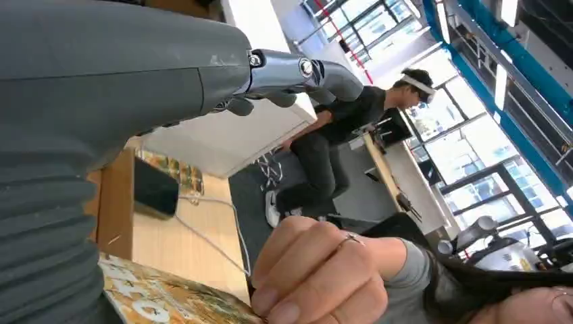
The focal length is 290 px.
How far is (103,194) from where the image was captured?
0.307 meters

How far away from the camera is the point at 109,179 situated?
308mm

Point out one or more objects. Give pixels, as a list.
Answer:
- gold patterned card (169, 300)
